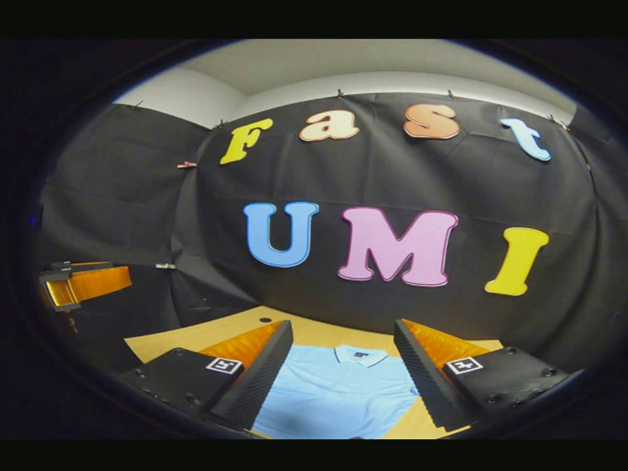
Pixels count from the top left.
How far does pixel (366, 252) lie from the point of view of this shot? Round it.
~0.65m
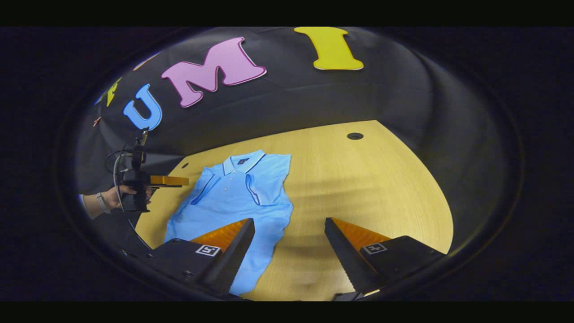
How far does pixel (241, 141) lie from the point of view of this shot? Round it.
~0.69m
